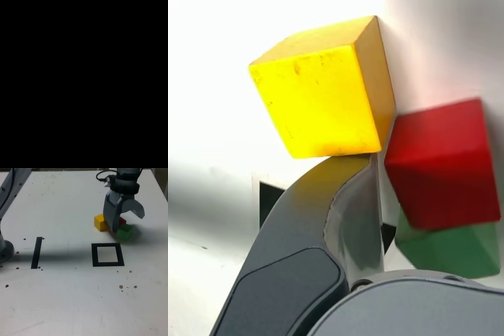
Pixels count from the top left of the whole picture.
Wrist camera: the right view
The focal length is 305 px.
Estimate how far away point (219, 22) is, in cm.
13.7
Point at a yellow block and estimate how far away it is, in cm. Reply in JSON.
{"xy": [322, 87], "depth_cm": 10.0}
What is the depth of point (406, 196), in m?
0.126
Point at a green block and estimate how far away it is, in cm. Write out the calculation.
Location: (457, 246)
Edges: (395, 238), (499, 252)
Apparent size = sqrt((499 - 395)^2 + (252 - 238)^2) = 105 px
Actual size ≈ 5.1 cm
Depth = focal length * actual size / apparent size = 305 * 5.1 / 105 = 14.8 cm
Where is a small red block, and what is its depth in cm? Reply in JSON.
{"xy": [445, 164], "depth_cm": 11.4}
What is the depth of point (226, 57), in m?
0.147
